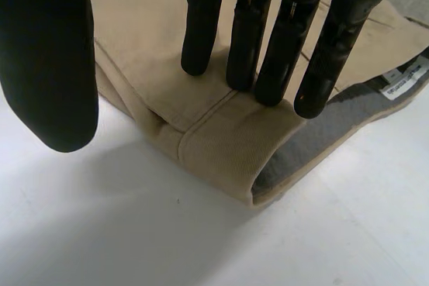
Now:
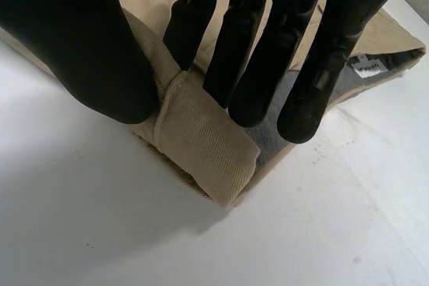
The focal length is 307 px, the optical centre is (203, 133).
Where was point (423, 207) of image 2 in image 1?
[411, 217]
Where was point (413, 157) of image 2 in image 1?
[396, 166]
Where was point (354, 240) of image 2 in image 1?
[333, 260]
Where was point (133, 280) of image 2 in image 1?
out of view
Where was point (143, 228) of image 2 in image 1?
[94, 268]
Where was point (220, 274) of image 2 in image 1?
out of view
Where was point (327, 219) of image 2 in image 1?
[301, 240]
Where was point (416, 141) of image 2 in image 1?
[399, 149]
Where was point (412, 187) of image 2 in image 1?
[396, 197]
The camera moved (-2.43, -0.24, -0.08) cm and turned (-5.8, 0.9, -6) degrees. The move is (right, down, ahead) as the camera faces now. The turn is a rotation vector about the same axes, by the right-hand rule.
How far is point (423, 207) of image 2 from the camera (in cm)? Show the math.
Same point in image 1: (411, 217)
Lens distortion: small
Without the rotation = (411, 217) rotated by (5.8, -0.9, 6) degrees = (391, 204)
Shift in x = 391 - 423 = -32 px
Pixels from centre = 391 - 203 = 188 px
Depth = (focal length * move right - pixels from centre * move ahead) / shift = (307 * (-2.43) - 188 * (-0.08)) / (-32) = (-746.01 - (-15.04)) / (-32) = -730.97 / (-32) = 22.8 cm
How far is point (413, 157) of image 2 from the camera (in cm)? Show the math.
Same point in image 1: (396, 166)
Lens distortion: small
Without the rotation = (396, 166) rotated by (5.8, -0.9, 6) degrees = (385, 154)
Shift in x = 385 - 413 = -28 px
Pixels from centre = 385 - 203 = 182 px
Depth = (focal length * move right - pixels from centre * move ahead) / shift = (307 * (-2.43) - 182 * (-0.08)) / (-28) = (-746.01 - (-14.56)) / (-28) = -731.45 / (-28) = 26.1 cm
